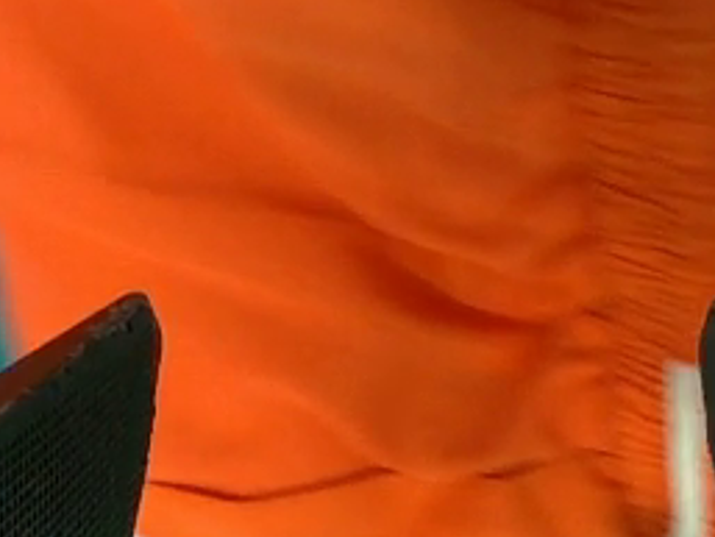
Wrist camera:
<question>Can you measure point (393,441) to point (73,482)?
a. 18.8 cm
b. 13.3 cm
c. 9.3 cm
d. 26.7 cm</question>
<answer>a</answer>
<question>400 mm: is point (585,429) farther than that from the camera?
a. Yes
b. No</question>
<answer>b</answer>
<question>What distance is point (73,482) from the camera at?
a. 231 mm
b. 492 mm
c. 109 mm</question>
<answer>c</answer>
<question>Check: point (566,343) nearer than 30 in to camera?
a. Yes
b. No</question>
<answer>a</answer>
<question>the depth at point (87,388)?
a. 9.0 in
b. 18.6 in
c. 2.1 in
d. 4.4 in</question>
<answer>d</answer>
